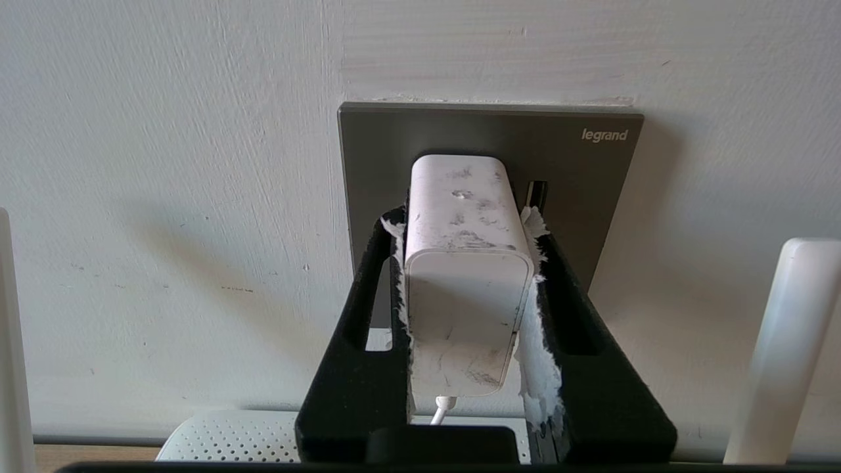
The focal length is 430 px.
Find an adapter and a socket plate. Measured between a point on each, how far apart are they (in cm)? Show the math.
Adapter: at (463, 282), depth ≈ 10.0 cm
Socket plate: at (592, 190), depth ≈ 14.4 cm
Difference across the image ≈ 5.5 cm
Depth difference = 14.4 - 10.0 = 4.4 cm
Distance = √(difference across the image² + depth difference²) = √(5.5² + 4.4²) = 7.0 cm
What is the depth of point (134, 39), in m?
0.127
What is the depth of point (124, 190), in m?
0.156
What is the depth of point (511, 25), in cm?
12.3
